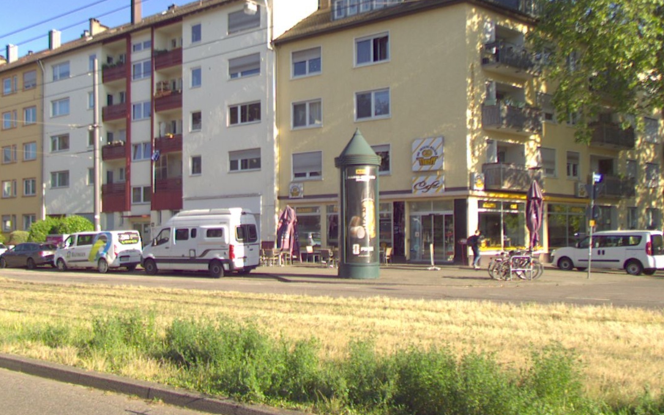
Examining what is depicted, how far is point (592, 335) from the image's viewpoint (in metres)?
8.63

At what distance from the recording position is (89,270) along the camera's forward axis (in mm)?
28661

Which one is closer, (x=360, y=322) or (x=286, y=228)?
(x=360, y=322)

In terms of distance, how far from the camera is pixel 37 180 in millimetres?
46060

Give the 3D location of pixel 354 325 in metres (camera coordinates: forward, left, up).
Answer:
(9.54, -0.32, -1.77)

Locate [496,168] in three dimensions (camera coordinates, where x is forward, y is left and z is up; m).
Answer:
(30.42, -7.62, 1.78)

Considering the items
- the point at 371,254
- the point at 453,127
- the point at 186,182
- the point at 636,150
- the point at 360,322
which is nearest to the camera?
the point at 360,322

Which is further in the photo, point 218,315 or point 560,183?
point 560,183

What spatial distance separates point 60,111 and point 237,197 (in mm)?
19585

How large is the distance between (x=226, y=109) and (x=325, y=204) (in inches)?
346

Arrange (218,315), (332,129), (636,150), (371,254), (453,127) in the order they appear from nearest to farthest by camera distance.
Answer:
(218,315) < (371,254) < (453,127) < (332,129) < (636,150)

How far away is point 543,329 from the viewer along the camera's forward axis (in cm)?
929

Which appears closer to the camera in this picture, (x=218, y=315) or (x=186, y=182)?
(x=218, y=315)

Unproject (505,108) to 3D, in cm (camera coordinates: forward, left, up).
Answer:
(3071, -812, 458)

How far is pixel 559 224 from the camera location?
3883 cm

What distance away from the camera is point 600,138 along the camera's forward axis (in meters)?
37.1

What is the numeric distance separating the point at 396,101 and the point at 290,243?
29.0 feet

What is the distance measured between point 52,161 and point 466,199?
105 ft

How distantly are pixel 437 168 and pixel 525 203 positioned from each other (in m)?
5.73

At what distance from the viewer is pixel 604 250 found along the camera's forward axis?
27952mm

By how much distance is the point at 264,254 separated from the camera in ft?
98.3

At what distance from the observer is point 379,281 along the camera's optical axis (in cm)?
2192

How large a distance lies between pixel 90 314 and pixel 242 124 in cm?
2902
